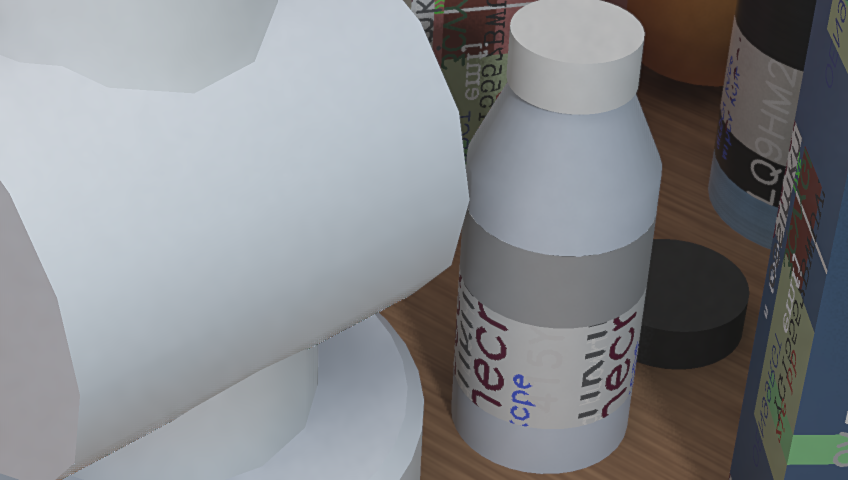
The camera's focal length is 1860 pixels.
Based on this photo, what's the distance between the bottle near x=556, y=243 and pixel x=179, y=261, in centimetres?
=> about 10.4 centimetres
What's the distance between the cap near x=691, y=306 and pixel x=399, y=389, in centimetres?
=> about 10.3 centimetres
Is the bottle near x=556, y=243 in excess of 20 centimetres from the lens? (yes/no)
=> yes
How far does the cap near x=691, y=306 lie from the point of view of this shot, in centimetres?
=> about 50.0 centimetres
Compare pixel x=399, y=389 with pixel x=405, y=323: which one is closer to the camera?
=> pixel x=399, y=389
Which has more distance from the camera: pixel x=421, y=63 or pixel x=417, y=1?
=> pixel x=417, y=1
